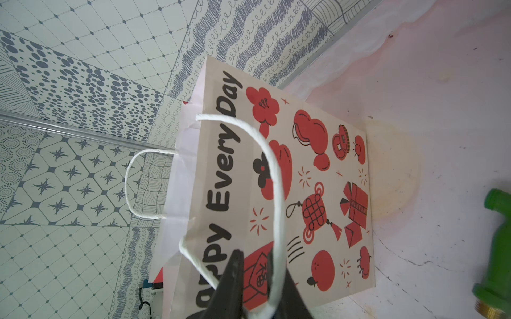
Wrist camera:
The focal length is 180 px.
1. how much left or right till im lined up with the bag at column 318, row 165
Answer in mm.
74 right
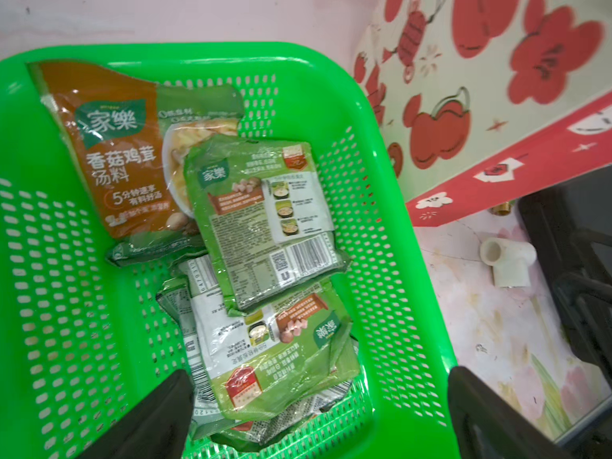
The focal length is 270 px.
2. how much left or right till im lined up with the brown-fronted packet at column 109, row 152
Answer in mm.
152 left
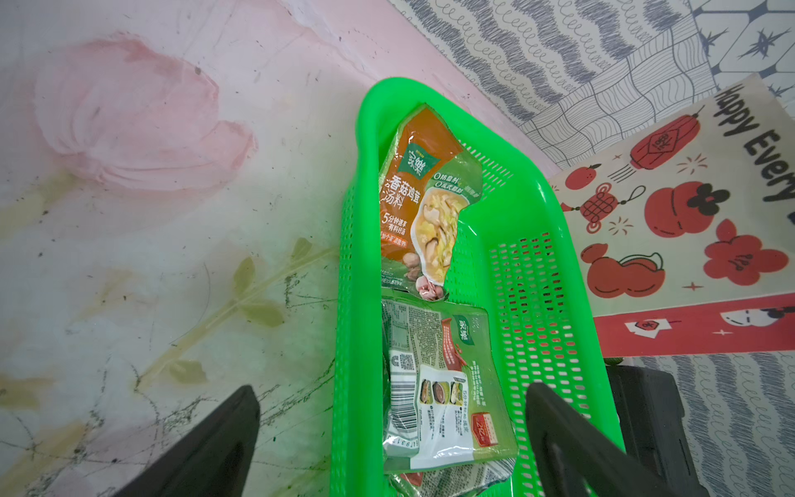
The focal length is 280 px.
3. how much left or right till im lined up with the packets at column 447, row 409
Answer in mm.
47 right
